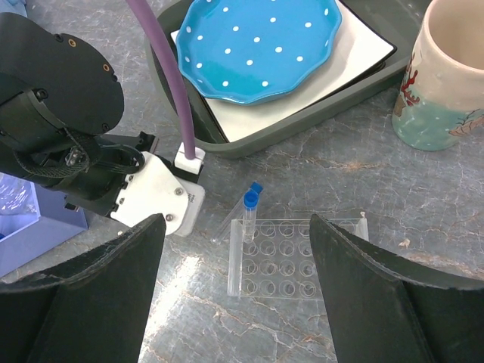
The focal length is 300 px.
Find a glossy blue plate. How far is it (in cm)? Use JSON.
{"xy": [247, 52], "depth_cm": 35.8}
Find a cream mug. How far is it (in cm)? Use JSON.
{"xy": [439, 106], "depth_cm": 24.3}
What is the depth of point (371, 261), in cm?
8.6
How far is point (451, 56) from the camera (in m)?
0.28
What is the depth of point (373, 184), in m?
0.32
